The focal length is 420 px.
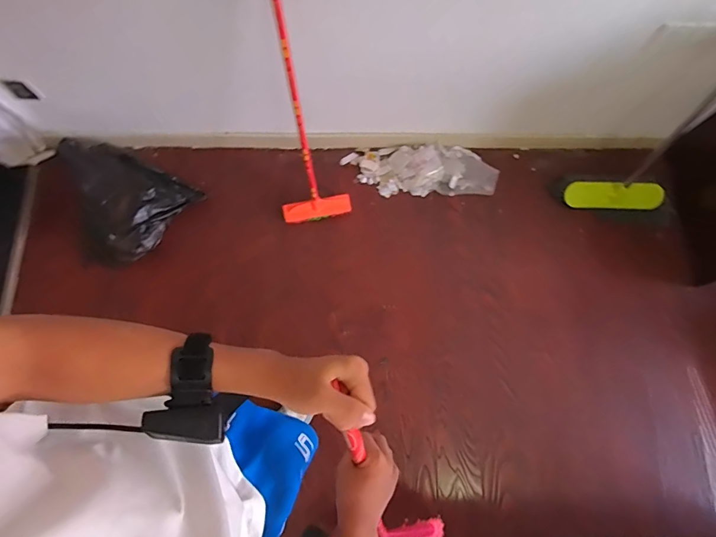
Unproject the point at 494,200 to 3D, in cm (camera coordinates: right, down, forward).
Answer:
(53.6, -26.6, 163.9)

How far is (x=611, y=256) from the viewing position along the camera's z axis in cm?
158.8

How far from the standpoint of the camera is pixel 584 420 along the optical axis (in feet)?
4.551

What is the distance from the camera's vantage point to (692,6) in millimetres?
1124

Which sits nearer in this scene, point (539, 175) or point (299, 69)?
point (299, 69)

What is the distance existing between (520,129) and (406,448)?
1262 mm

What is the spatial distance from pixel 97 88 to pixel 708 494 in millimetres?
2466

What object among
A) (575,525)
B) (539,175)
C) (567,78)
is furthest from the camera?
(539,175)

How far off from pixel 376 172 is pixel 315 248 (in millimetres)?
390

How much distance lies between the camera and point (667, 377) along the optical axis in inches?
58.40

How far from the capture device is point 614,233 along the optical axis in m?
1.596

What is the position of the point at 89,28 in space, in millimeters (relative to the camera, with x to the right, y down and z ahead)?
(-841, -752, 1308)

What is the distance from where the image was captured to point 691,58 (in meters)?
1.237

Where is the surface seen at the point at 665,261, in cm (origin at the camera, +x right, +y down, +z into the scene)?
(115.7, -2.8, 156.8)

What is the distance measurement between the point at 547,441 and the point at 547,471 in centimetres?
9.1

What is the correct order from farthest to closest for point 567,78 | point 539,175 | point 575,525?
1. point 539,175
2. point 567,78
3. point 575,525

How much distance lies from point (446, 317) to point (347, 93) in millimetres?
923

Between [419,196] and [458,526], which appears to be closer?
[458,526]

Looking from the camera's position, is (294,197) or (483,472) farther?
(294,197)

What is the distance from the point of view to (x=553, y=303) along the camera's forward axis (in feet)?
4.903

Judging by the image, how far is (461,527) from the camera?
1.307m

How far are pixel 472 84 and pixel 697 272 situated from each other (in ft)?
3.498

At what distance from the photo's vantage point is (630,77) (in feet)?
4.450
